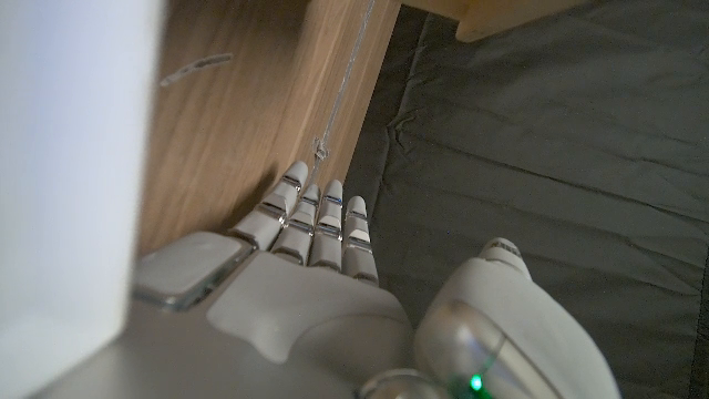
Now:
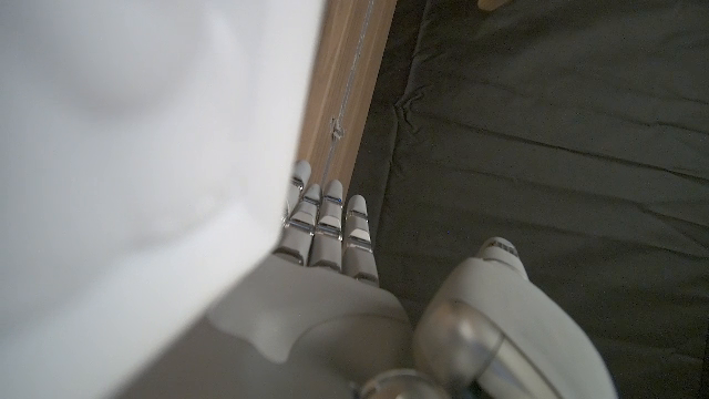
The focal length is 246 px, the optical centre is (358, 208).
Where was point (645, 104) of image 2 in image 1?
[630, 140]
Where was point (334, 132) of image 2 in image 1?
[316, 152]
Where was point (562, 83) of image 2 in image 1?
[551, 115]
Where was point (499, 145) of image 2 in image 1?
[488, 171]
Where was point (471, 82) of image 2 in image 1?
[463, 108]
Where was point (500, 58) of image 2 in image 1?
[492, 86]
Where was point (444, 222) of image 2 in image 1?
[432, 244]
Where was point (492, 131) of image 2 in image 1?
[482, 157]
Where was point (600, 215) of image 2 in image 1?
[587, 246]
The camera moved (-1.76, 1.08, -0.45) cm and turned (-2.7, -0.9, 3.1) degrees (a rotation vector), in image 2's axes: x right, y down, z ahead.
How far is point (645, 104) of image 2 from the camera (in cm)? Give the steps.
In image 1: (630, 140)
Lens distortion: small, but non-square pixels can throw off triangulation
Depth: about 56.5 cm
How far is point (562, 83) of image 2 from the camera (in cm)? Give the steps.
In image 1: (551, 115)
Lens distortion: small, but non-square pixels can throw off triangulation
Depth: about 57.2 cm
